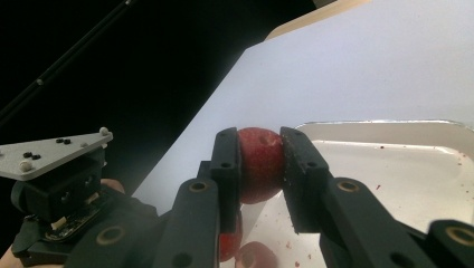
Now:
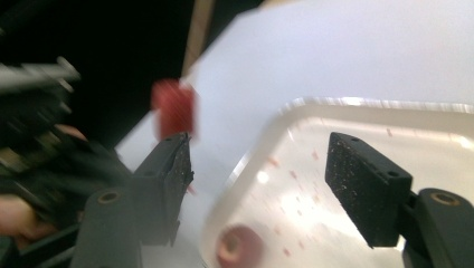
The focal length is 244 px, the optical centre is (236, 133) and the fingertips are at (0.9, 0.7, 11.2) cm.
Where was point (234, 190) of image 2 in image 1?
[249, 212]
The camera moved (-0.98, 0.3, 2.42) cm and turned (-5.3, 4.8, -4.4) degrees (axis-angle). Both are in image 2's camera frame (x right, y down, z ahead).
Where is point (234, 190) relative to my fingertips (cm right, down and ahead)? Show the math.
In image 1: (249, 212)
Lens distortion: small
Corrected for the turn = (249, 212) rotated by (5.3, -4.8, 4.4) degrees = (223, 188)
Shift in x = 223 − 234 = -11 px
Pixels from centre = 223 − 236 = -13 px
Depth = (focal length × move right − pixels from centre × move ahead) / shift = (244 × (-0.98) − (-13) × 2.42) / (-11) = (-239.12 − (-31.46)) / (-11) = -207.66 / (-11) = 18.9 cm
Right of the camera = (x − centre x) × depth / focal length = (234 − 236) × 18.9 / 244 = -0.2 cm
Down from the camera = (y − centre y) × depth / focal length = (190 − 133) × 18.9 / 244 = 4.4 cm
Offset = (right, down, depth) − fingertips = (-0.2, 4.4, 18.9) − (0.9, 0.7, 11.2) = (-1.1, 3.7, 7.7) cm
Between the fingers? no
